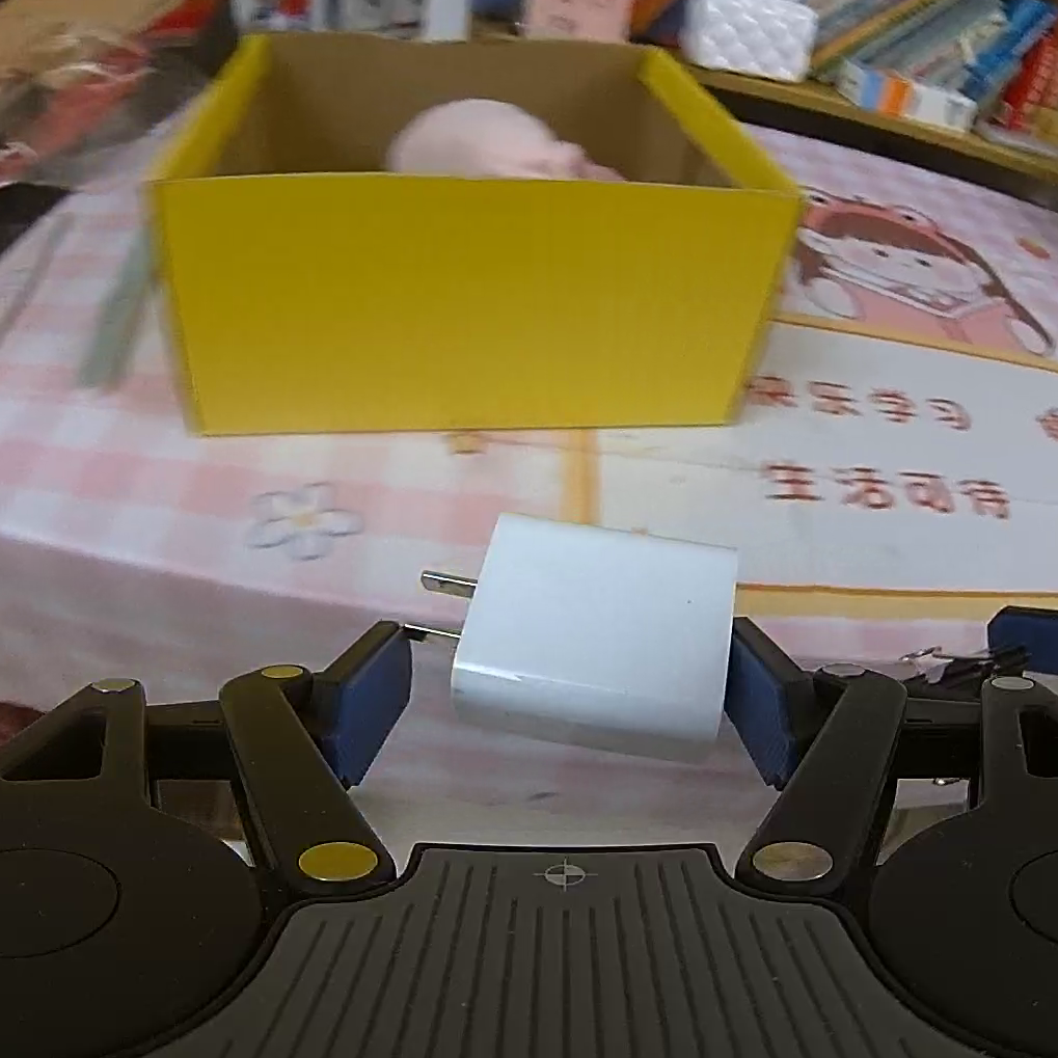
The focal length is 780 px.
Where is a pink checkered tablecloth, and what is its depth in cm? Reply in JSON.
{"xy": [47, 479], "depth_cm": 26.8}
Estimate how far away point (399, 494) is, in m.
0.294
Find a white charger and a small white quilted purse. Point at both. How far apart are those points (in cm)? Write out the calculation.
White charger: pixel (597, 650), depth ≈ 13.2 cm
Small white quilted purse: pixel (748, 27), depth ≈ 65.3 cm
Difference in the image plane ≈ 46.8 cm
Depth difference = 65.3 − 13.2 = 52.1 cm
Distance = √(difference in the image plane² + depth difference²) = √(46.8² + 52.1²) = 70.0 cm
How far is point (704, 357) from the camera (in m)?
0.318
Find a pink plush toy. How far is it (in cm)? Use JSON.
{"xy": [504, 141], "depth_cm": 32.8}
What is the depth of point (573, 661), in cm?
13.1
